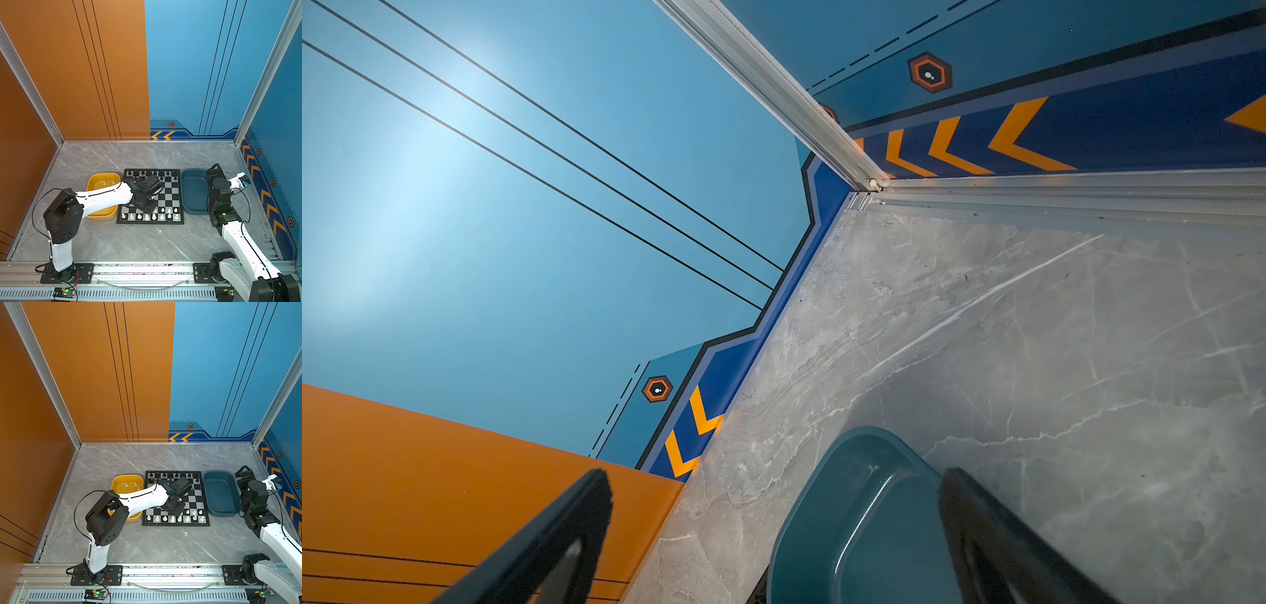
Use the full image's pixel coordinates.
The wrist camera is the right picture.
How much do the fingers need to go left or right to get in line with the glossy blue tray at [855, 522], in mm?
72mm right.
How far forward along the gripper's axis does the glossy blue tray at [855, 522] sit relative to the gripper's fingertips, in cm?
Approximately 11.2cm.
